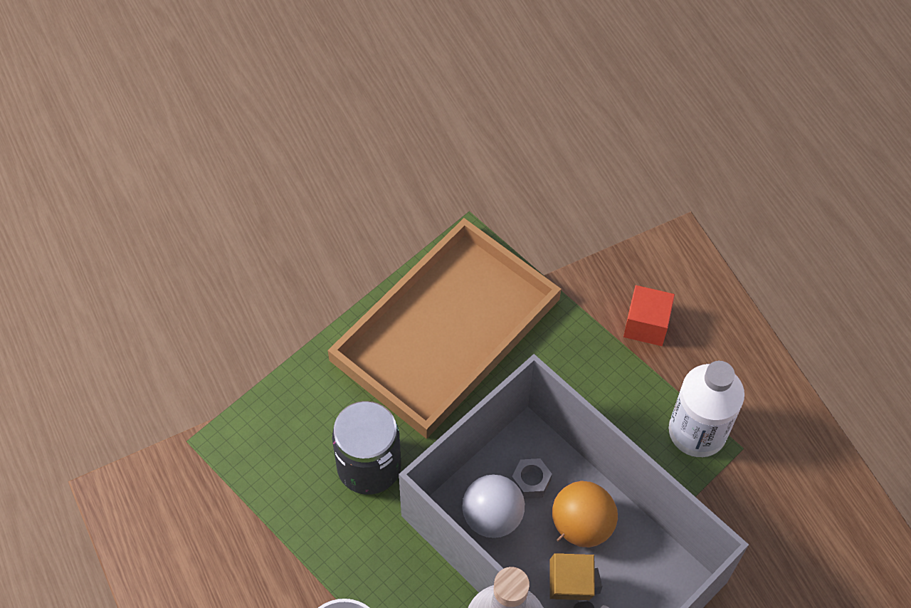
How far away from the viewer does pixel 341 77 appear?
9.856 feet

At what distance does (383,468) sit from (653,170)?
1.551 metres

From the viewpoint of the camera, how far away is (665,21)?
121.73 inches

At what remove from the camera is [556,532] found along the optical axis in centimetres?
152.8

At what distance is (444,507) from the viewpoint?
1541mm

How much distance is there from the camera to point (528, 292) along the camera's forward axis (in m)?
1.677

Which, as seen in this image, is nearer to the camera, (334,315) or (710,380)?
(710,380)

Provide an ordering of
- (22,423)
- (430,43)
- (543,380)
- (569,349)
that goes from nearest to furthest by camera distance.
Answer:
(543,380), (569,349), (22,423), (430,43)

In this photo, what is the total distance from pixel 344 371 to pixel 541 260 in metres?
1.211

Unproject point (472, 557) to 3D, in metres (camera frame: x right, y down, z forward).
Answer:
(0.017, 0.259, 1.427)

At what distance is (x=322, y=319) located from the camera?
271.3 centimetres

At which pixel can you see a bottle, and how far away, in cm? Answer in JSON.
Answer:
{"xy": [706, 409], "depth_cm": 148.7}

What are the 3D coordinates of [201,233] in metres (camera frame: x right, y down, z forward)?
(-0.511, -0.141, 2.806)

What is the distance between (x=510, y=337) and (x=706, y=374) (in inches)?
9.99

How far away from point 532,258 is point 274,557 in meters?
1.367

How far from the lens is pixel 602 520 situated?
1.470 meters

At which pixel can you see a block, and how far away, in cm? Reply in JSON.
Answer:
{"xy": [571, 577], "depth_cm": 142.9}

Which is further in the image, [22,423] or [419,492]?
[22,423]

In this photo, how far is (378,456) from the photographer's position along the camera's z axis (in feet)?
4.816
